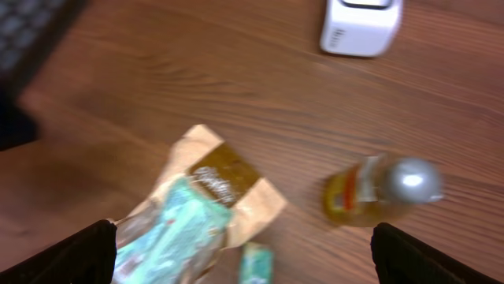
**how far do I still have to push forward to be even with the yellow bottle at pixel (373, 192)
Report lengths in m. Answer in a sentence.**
Projected onto the approach axis, the distance from the fingertips to the yellow bottle at pixel (373, 192) comes to 0.083 m.

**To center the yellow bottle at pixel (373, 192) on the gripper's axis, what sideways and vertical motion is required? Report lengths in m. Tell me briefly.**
You'd move 0.091 m to the right and 0.041 m down.

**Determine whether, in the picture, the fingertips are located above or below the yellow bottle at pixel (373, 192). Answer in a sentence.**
In the picture, the fingertips are below the yellow bottle at pixel (373, 192).

